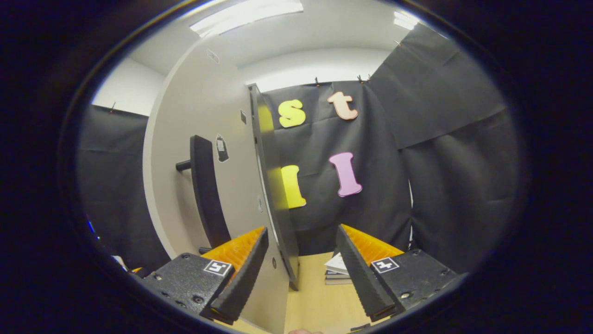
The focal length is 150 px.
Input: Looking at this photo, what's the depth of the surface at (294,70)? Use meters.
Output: 1.136
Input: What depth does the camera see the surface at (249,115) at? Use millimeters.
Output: 419
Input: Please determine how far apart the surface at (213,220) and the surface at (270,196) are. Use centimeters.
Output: 30.5
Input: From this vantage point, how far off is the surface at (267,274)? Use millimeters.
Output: 246
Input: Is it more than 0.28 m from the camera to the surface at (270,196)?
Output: Yes.
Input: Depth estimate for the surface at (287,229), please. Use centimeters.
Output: 52.1
